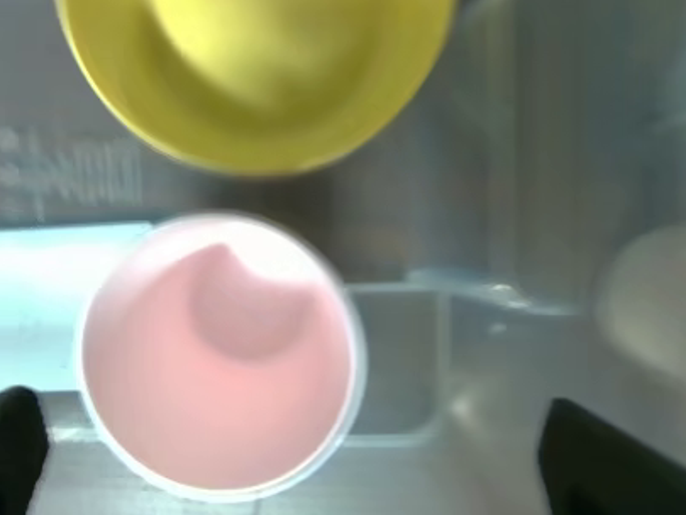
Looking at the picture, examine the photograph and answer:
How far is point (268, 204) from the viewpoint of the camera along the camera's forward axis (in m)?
0.231

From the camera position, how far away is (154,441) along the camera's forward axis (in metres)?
0.152

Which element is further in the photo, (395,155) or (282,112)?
(395,155)

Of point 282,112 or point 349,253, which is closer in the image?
point 282,112

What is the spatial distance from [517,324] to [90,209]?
190 mm

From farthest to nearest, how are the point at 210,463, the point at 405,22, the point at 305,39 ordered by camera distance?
the point at 305,39, the point at 405,22, the point at 210,463

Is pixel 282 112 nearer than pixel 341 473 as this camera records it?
Yes

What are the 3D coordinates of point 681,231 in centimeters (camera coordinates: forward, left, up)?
(23.9, -13.8, 1.1)

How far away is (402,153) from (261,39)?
0.074 m

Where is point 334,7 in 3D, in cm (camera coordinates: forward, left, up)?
(20.2, 0.3, 9.3)

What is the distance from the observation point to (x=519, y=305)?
0.247m

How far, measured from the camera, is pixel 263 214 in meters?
0.232

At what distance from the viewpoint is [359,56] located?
0.206m

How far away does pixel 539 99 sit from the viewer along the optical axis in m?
0.239

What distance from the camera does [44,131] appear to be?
215mm

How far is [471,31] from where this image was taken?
23.4 cm

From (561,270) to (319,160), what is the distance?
0.133 m

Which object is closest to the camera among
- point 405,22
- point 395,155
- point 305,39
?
point 405,22

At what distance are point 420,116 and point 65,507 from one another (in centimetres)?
23.3

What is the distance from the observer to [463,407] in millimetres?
250

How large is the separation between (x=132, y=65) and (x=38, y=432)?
135 mm

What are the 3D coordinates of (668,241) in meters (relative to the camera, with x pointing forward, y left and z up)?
(0.228, -0.126, 0.007)

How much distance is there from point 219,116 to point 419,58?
0.080 meters
